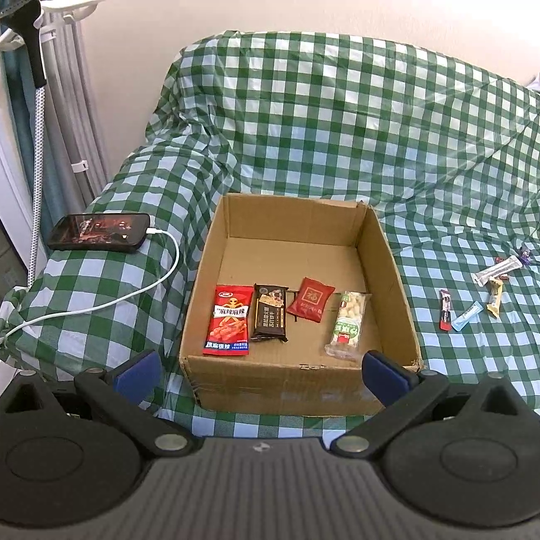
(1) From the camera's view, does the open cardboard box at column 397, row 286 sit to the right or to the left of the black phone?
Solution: right
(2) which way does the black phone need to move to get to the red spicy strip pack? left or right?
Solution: right
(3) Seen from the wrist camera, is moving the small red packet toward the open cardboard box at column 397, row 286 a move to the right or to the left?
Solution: right
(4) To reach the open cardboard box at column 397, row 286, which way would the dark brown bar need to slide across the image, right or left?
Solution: right
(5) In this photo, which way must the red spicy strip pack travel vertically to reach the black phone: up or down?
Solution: up
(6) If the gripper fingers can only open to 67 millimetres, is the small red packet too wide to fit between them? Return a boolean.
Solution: false
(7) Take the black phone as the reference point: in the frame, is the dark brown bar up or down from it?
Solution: down
